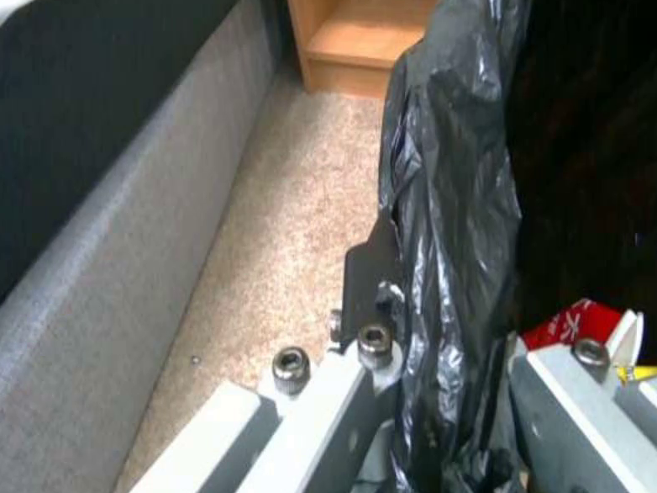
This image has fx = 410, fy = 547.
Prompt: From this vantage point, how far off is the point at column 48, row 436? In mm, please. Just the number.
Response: 364

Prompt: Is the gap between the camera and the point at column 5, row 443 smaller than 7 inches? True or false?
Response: False

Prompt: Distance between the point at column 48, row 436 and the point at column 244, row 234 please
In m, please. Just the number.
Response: 0.302

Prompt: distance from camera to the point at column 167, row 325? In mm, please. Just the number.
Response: 512

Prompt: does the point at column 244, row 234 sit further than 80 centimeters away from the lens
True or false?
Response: False

